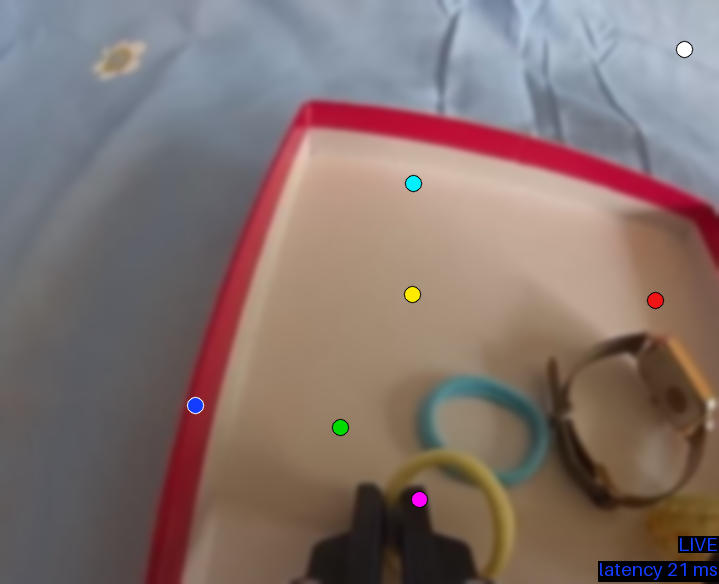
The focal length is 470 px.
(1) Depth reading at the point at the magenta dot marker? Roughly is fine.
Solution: About 10 centimetres
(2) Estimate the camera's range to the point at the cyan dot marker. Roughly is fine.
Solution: About 20 centimetres
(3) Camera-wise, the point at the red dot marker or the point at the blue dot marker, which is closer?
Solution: The point at the blue dot marker
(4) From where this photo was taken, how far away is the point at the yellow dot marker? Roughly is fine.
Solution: About 17 centimetres
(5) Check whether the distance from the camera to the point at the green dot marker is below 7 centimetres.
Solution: No
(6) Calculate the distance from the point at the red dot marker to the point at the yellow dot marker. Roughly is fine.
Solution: About 11 centimetres
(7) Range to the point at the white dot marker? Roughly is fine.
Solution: About 33 centimetres
